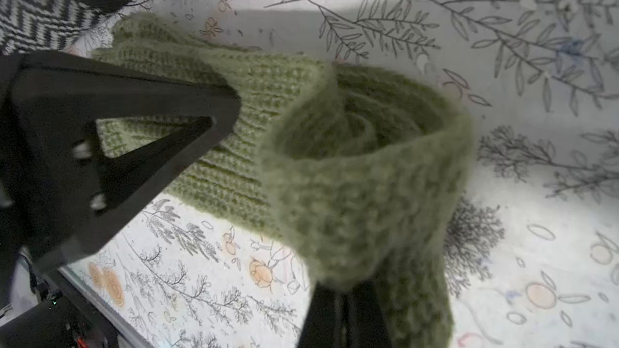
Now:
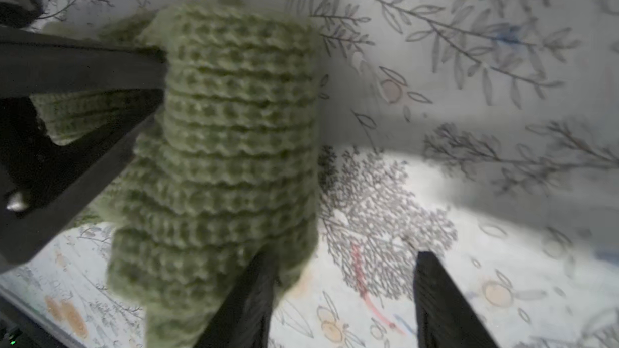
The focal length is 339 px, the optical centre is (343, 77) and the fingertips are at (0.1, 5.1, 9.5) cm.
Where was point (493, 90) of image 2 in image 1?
[552, 98]
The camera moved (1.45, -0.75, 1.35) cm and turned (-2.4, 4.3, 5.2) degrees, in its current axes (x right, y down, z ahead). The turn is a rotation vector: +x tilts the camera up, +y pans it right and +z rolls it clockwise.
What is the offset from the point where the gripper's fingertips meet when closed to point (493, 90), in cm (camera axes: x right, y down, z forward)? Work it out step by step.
Match in image 1: (552, 98)
Lens distortion: small
Without the rotation = (552, 98) rotated by (2.4, -4.3, -5.2) degrees = (519, 66)
Disparity in x = 519 − 493 = 26 px
Pixels from centre = 519 − 343 = 176 px
Depth = (focal length × move right − pixels from centre × move ahead) ÷ disparity = (339 × 1.45 − 176 × 1.35) ÷ 26 = (491.55 − 237.6) ÷ 26 = 253.95 ÷ 26 = 9.8 cm
Right of the camera = (x − centre x) × depth ÷ focal length = (493 − 343) × 9.8 ÷ 339 = 4.3 cm
Down from the camera = (y − centre y) × depth ÷ focal length = (90 − 77) × 9.8 ÷ 339 = 0.4 cm
Offset = (right, down, depth) − fingertips = (4.3, 0.4, 9.8) − (0.1, 5.1, 9.5) = (4.2, -4.7, 0.3) cm
If I closed now, would that point be between the fingertips? no
